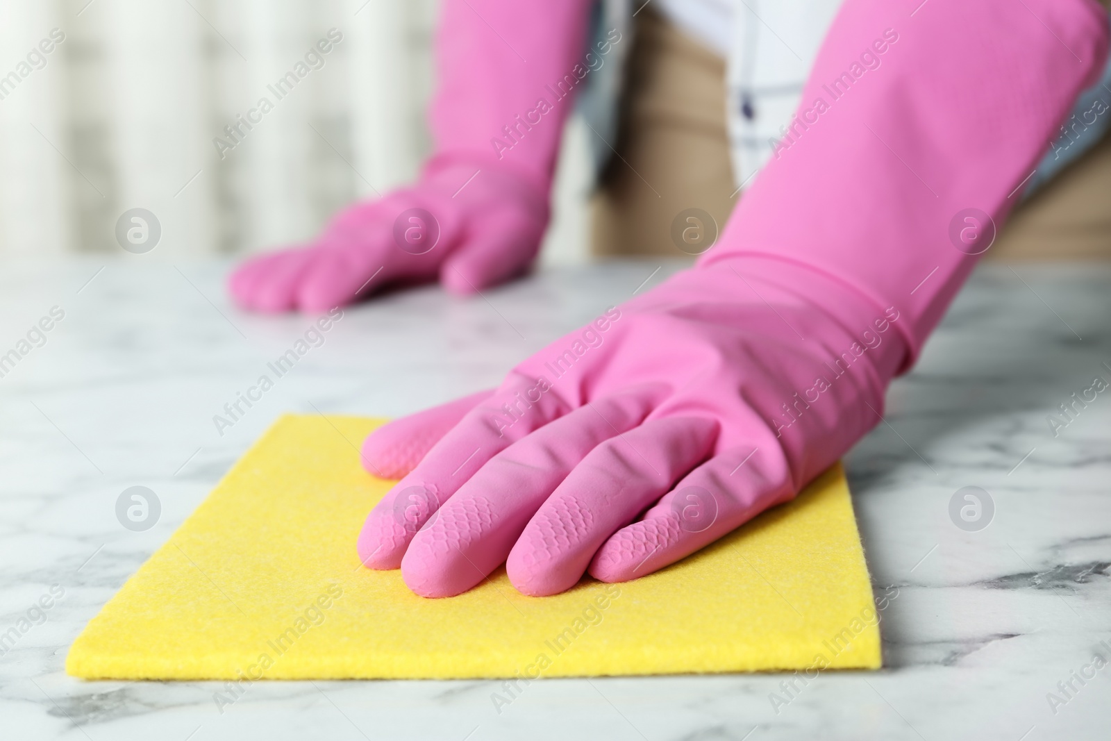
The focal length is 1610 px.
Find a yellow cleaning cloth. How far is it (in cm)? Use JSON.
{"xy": [377, 627], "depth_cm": 39.3}
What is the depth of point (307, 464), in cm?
49.1
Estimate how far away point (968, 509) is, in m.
0.463
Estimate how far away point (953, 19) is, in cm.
50.6
